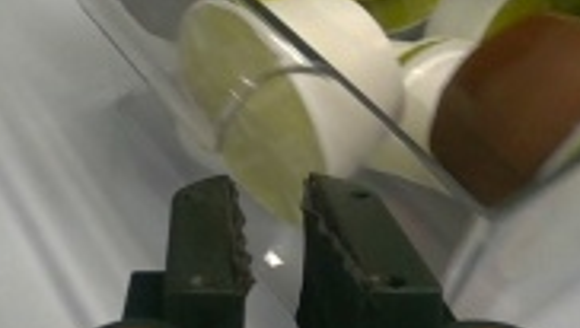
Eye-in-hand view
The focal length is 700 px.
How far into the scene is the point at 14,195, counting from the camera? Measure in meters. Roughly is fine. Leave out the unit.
0.21
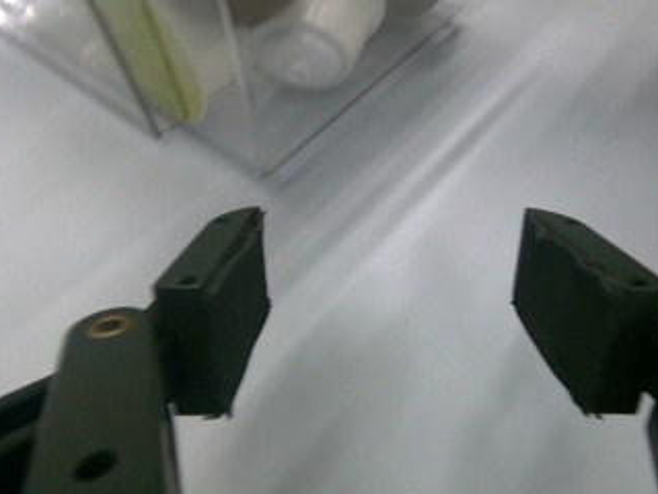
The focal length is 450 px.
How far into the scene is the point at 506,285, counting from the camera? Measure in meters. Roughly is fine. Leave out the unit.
0.14
